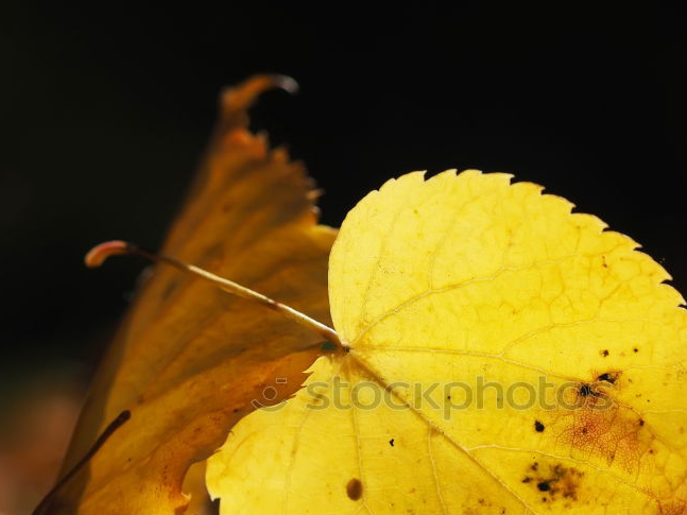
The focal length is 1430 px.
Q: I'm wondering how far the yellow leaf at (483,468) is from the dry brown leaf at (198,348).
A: Around 3.7 cm, point to point.
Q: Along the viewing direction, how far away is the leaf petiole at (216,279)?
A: About 16.1 cm.
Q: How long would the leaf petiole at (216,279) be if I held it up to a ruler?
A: I make the leaf petiole at (216,279) about 3.0 cm.
